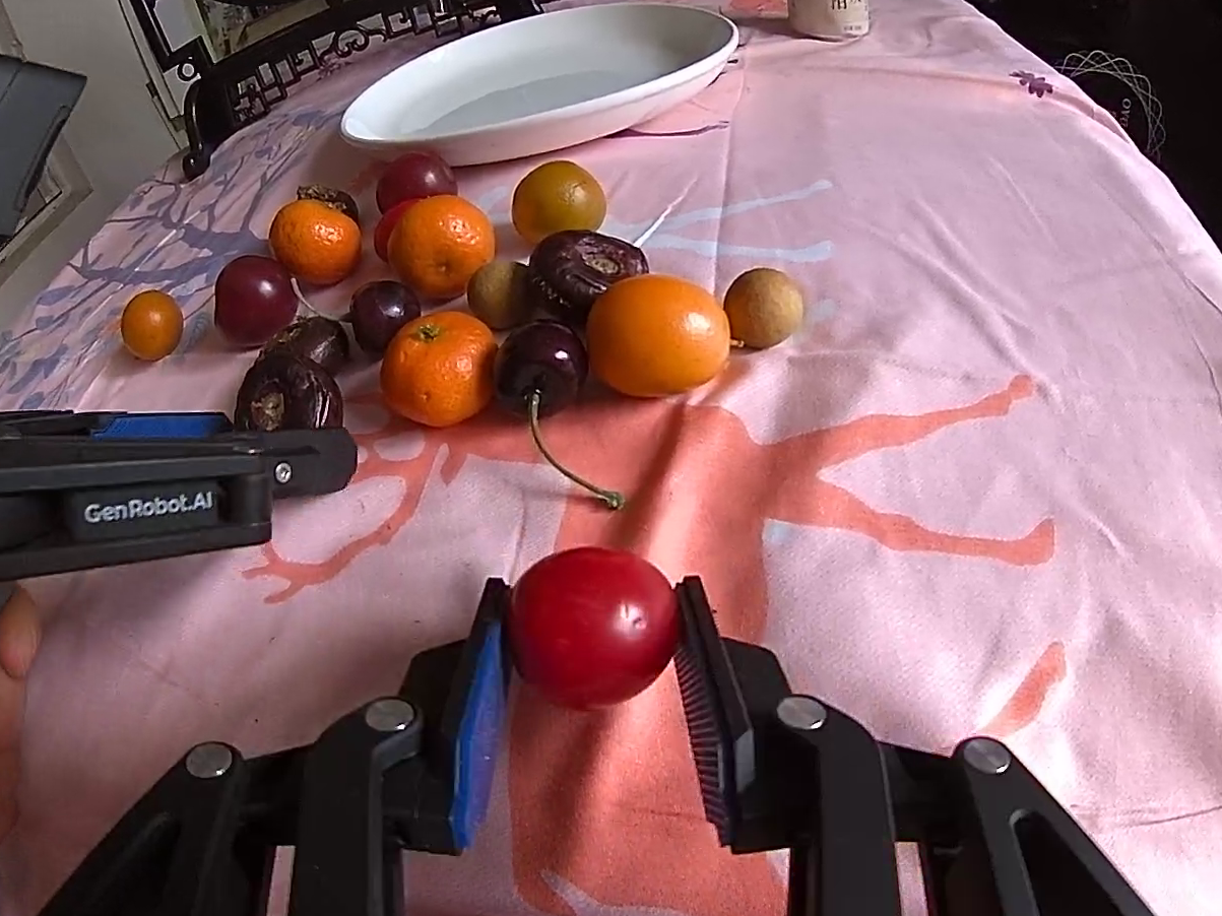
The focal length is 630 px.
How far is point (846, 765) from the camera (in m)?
0.064
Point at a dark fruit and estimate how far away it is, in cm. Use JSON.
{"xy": [575, 268], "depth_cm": 19.3}
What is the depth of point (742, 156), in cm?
27.0
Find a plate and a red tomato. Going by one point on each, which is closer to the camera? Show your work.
Plate: at (553, 80), depth ≈ 37.9 cm
Red tomato: at (592, 611), depth ≈ 10.1 cm
Comparison: 10.1 < 37.9
Closer: red tomato
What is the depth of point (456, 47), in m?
0.415
